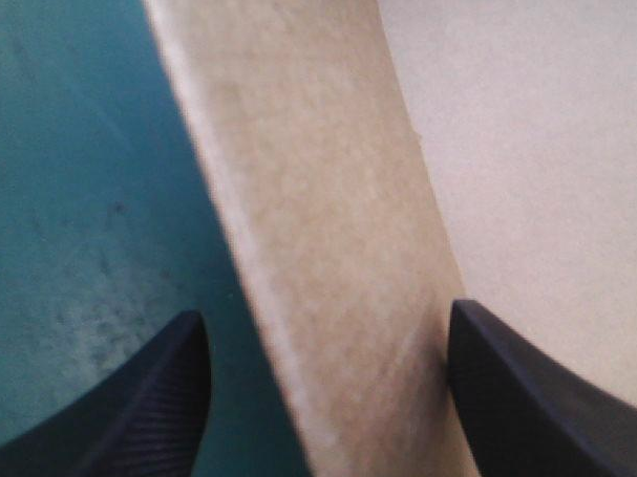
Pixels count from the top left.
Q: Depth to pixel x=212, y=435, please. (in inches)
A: Relative to the camera, pixel x=212, y=435 sits at a depth of 7.8 in.
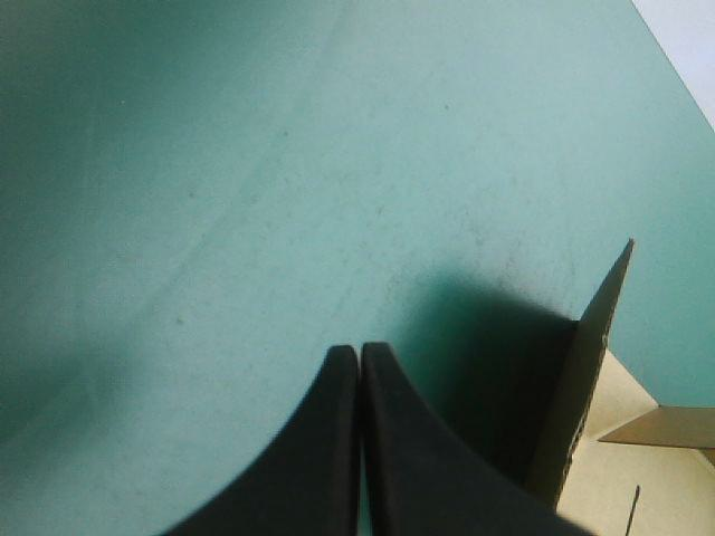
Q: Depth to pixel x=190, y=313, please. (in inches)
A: Relative to the camera, pixel x=190, y=313 sits at a depth of 8.1 in.
